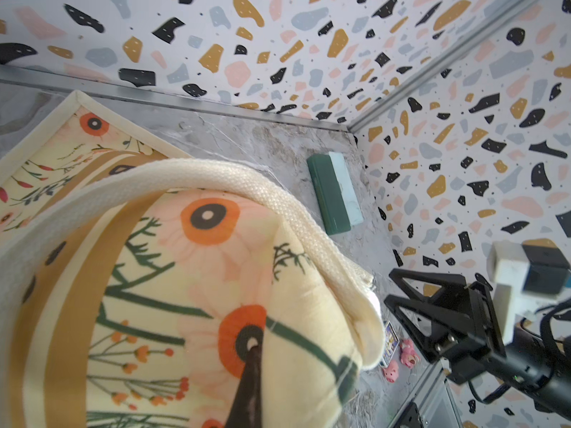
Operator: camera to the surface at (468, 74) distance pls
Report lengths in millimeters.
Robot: Looks like 668 millimeters.
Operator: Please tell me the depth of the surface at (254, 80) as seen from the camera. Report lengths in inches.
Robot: Looks like 19.5 inches.
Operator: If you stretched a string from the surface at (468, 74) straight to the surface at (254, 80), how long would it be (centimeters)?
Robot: About 57.0 centimeters.
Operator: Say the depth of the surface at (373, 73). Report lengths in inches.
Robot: Looks like 24.9 inches.
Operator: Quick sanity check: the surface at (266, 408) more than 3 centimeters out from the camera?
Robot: Yep
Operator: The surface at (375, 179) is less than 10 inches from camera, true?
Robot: Nope
